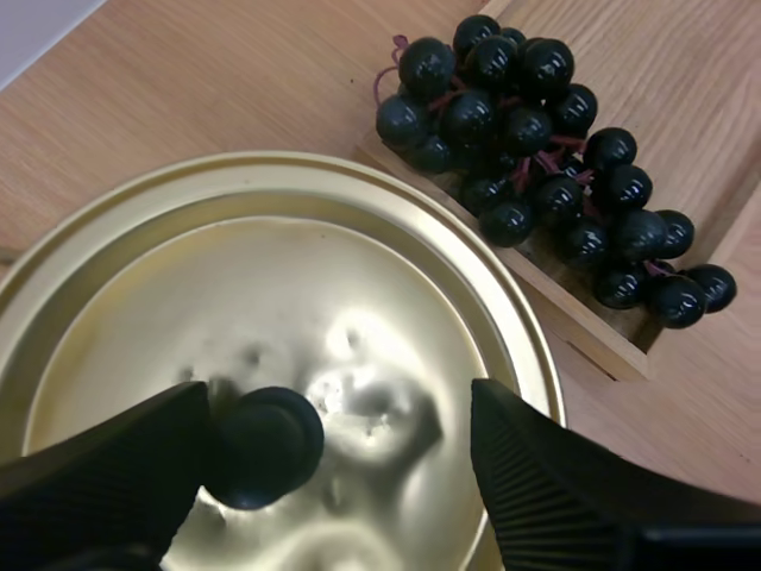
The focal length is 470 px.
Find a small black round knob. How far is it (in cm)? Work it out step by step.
Location: (264, 446)
Edges: (259, 508), (270, 387)
Span in the image = sqrt((270 - 259)**2 + (508 - 387)**2) = 121 px
True span ~ 2.9 cm
Depth = focal length * true span / span in the image = 470 * 2.9 / 121 = 11.3 cm
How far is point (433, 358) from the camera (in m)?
0.139
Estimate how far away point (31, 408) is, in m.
0.125
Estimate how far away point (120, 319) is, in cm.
13.3
